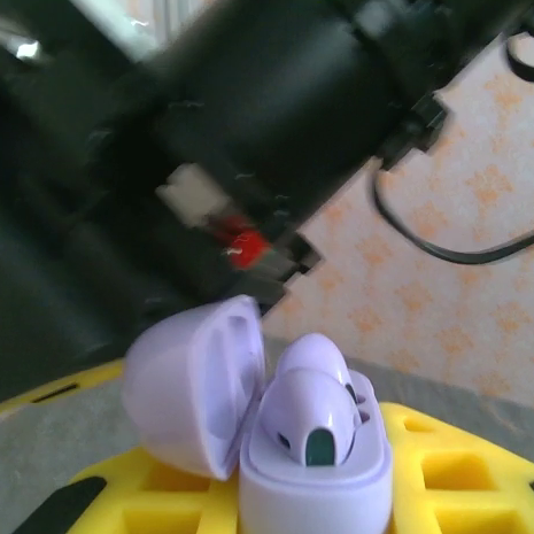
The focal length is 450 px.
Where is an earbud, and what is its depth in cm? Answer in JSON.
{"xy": [308, 410], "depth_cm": 5.4}
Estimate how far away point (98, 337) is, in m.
0.076
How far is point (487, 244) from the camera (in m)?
0.626
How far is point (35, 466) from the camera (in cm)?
48.7
